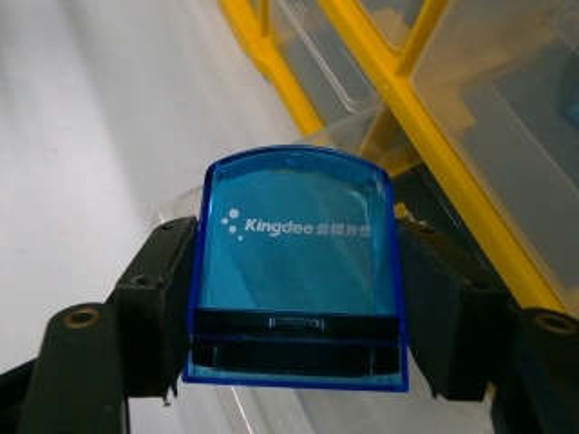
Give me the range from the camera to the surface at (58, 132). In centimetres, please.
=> 26.9
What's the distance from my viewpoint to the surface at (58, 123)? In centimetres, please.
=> 27.1
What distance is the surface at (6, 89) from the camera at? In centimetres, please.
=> 27.9
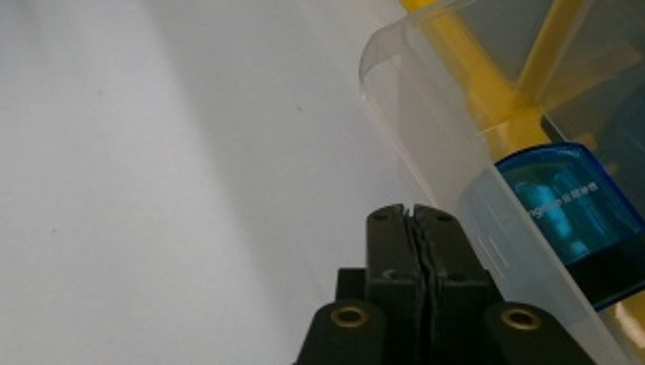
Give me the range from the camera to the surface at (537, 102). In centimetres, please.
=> 19.1
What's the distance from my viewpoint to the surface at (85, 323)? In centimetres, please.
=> 20.2
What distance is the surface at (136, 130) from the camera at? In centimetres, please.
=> 23.9
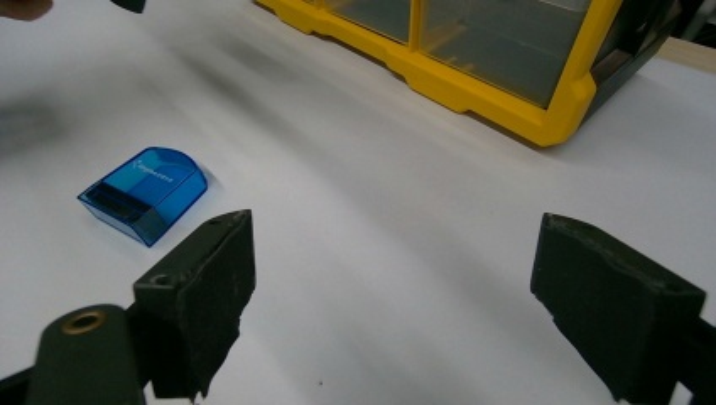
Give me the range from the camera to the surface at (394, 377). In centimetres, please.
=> 16.4
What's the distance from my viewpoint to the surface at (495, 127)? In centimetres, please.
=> 26.6
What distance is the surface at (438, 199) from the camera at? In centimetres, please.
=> 22.6
